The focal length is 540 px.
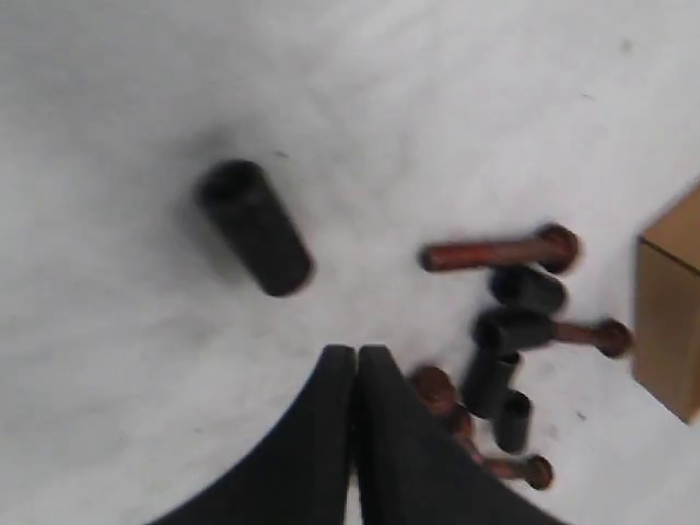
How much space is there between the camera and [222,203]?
12.4cm

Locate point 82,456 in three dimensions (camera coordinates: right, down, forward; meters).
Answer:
(-0.080, 0.065, 0.163)

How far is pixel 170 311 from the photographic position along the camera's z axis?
151 mm

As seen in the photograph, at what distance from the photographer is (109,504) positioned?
0.588 feet

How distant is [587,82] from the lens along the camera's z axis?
194 millimetres

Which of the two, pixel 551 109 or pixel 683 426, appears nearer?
pixel 551 109

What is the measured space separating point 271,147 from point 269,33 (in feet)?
0.093

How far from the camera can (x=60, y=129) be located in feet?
0.370

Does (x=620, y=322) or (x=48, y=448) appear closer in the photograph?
(x=48, y=448)

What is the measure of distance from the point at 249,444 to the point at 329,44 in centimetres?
14.4

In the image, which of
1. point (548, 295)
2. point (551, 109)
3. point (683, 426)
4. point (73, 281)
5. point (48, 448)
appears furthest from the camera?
point (683, 426)

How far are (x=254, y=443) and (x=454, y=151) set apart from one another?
0.128 metres

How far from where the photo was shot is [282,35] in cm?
12.7

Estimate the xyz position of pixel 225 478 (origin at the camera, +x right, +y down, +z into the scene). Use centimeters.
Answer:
(-1.6, 3.0, 6.8)

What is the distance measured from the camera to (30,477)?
0.157m

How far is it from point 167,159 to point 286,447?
0.079m

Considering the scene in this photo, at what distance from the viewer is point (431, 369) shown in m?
0.227

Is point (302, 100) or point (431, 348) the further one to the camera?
point (431, 348)

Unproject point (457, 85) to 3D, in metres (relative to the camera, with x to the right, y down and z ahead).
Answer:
(0.032, -0.046, 0.163)

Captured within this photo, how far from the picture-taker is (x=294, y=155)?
146 millimetres

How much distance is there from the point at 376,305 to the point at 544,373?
15.0cm

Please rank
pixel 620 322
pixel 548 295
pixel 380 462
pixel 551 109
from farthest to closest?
pixel 620 322, pixel 548 295, pixel 551 109, pixel 380 462

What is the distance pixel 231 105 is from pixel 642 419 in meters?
0.446
